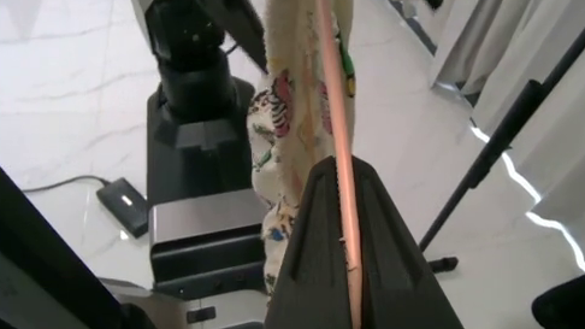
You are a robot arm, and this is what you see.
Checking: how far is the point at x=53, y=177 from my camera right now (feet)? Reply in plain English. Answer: Roughly 4 feet from the viewpoint.
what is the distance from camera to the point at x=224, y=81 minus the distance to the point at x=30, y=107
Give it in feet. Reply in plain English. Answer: Depth difference is -3 feet.
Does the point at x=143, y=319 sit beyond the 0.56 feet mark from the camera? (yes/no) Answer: Yes.
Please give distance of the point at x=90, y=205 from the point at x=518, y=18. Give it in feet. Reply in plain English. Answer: Approximately 6 feet.
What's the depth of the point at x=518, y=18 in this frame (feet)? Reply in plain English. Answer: Depth: 5 feet.
